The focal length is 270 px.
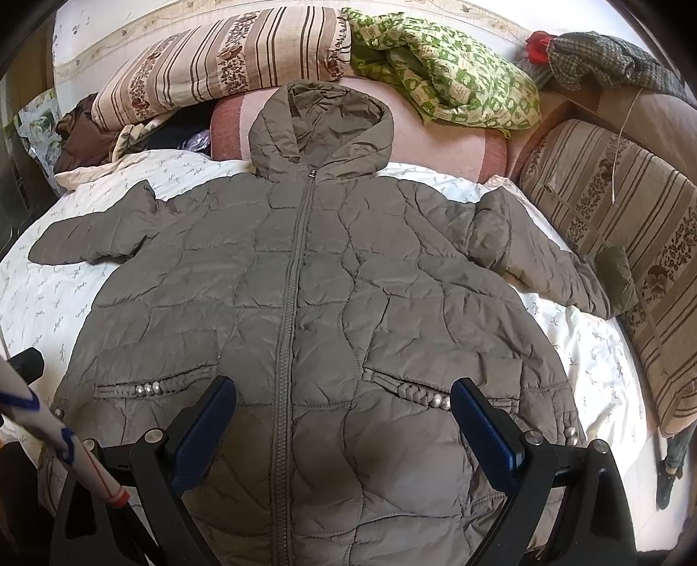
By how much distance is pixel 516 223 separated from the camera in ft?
1.17

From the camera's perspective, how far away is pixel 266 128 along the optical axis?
1.458ft

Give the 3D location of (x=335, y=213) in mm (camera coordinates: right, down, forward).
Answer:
(-20, -104, 402)

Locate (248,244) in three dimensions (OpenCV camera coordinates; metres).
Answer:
(-0.125, -0.050, 0.327)

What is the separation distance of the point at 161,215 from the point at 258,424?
0.35m

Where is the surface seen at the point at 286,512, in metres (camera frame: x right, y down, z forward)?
(-0.041, 0.152, 0.131)

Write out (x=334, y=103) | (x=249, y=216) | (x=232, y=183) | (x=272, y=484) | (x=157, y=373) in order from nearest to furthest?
(x=272, y=484), (x=157, y=373), (x=249, y=216), (x=232, y=183), (x=334, y=103)

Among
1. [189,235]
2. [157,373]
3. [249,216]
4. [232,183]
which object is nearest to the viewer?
[157,373]

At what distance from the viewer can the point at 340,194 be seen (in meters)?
0.44

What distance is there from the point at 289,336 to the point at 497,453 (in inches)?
7.82

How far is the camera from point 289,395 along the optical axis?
195 millimetres

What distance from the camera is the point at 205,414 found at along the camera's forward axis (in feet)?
0.25

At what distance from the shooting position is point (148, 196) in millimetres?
344

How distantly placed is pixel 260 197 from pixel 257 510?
412 millimetres

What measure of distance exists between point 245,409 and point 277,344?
0.215 feet

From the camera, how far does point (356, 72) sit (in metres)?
0.69

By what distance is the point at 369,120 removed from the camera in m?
0.52

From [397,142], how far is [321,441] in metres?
0.65

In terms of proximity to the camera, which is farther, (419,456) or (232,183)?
(232,183)

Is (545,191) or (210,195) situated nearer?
(210,195)

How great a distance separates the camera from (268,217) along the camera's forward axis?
37.6 centimetres

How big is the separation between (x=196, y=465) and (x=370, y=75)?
912 mm

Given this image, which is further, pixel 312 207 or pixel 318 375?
pixel 312 207
